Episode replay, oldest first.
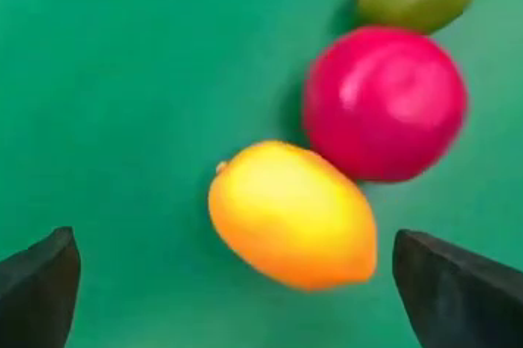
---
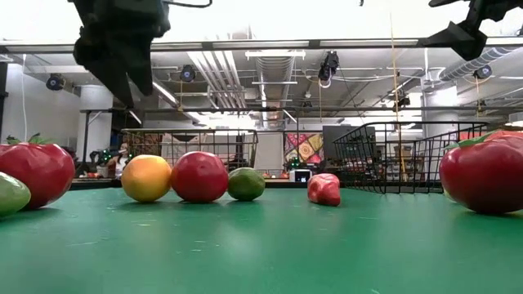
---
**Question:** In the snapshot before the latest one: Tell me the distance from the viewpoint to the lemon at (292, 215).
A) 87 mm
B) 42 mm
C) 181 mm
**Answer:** C

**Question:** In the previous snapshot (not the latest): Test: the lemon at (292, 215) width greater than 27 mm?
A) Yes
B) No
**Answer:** A

